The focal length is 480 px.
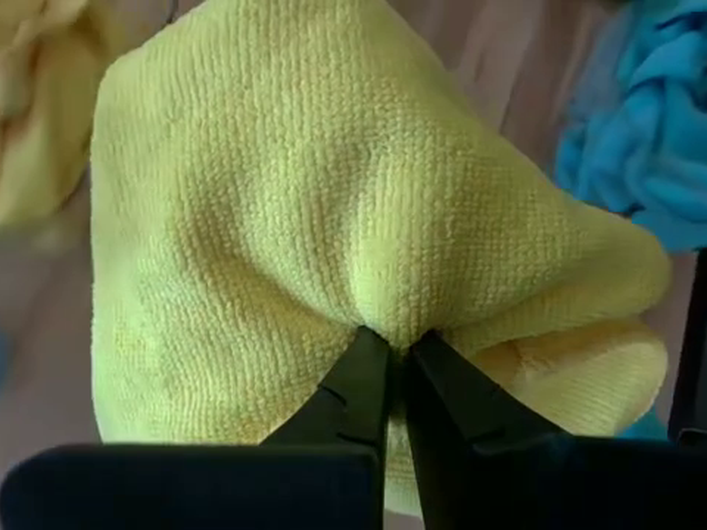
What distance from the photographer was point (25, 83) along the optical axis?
0.244 meters

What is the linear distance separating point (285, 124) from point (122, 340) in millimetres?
74

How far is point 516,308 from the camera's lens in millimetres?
115

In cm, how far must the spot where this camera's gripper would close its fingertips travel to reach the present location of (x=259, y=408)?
3.6

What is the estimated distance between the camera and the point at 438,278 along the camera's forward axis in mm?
102

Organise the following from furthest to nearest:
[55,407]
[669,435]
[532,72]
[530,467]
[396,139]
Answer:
[532,72]
[669,435]
[55,407]
[396,139]
[530,467]

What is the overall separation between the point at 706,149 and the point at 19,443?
0.499 meters

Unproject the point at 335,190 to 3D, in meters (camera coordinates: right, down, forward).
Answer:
(-0.004, -0.017, 0.108)

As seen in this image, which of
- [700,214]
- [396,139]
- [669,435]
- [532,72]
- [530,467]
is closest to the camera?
[530,467]

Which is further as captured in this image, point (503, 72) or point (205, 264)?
point (503, 72)

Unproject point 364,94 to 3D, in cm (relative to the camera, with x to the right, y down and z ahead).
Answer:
(0.2, -3.8, 10.6)

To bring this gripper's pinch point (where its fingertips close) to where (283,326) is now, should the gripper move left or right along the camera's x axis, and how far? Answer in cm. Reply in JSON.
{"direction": "left", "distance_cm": 2.6}

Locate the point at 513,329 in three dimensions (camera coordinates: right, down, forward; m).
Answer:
(0.039, 0.016, 0.116)

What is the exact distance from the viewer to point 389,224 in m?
0.104

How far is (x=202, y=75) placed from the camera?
0.378 feet

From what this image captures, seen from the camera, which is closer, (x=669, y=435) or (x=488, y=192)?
(x=488, y=192)

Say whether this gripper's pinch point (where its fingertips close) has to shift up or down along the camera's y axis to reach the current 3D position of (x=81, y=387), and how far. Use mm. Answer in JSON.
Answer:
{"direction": "down", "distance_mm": 55}

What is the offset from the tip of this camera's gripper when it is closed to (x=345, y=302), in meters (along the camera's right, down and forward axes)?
(-0.012, -0.011, 0.002)

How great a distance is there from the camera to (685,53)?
13.71 inches

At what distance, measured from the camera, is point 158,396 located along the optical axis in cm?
12.5

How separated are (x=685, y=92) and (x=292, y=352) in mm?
382

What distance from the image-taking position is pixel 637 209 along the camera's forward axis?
386mm

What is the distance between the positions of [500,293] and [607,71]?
0.364m

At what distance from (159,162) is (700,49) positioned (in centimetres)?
40.7

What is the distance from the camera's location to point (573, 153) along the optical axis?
15.63 inches

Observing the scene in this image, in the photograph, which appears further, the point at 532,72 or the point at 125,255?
the point at 532,72

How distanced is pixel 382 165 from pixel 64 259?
0.275 meters
